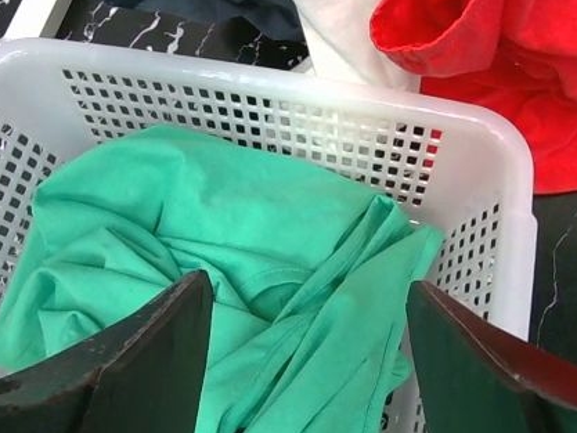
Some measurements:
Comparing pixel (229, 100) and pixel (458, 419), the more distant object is pixel (229, 100).
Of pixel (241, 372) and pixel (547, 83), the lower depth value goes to pixel (241, 372).
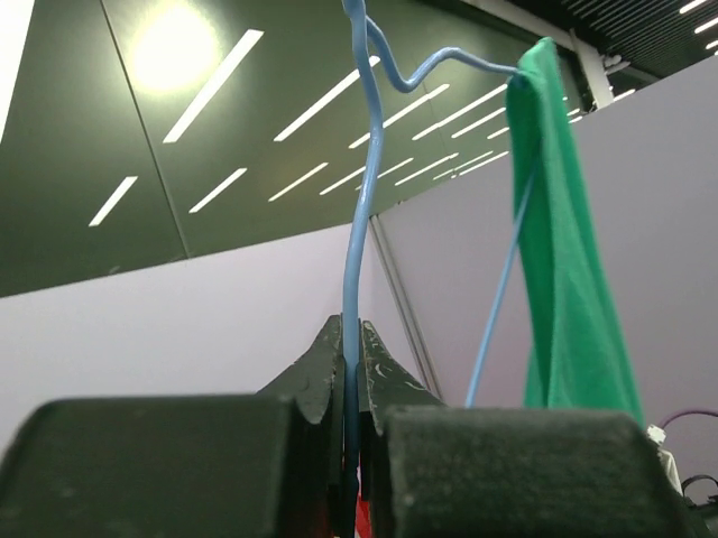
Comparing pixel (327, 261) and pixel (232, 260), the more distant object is pixel (327, 261).
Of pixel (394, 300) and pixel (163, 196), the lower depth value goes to pixel (163, 196).
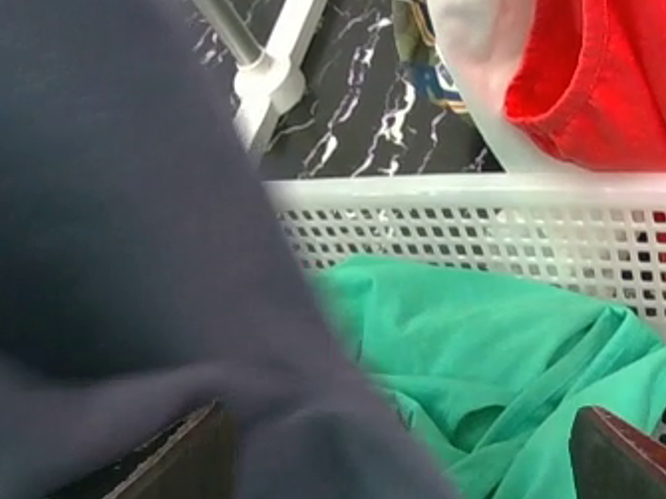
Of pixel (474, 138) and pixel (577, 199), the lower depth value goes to pixel (577, 199).
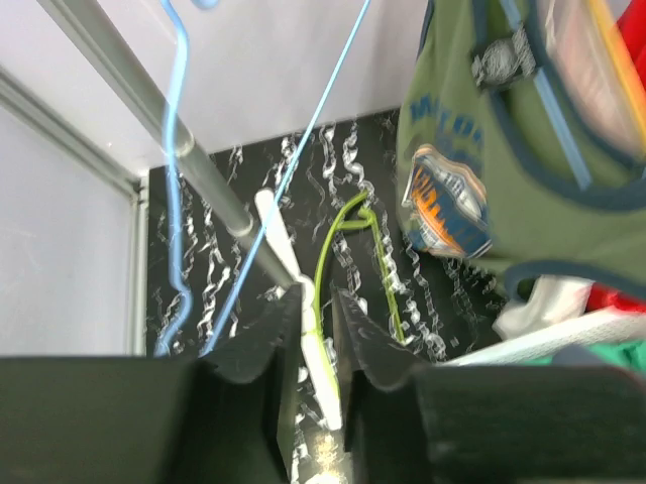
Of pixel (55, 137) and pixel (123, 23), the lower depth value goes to pixel (123, 23).
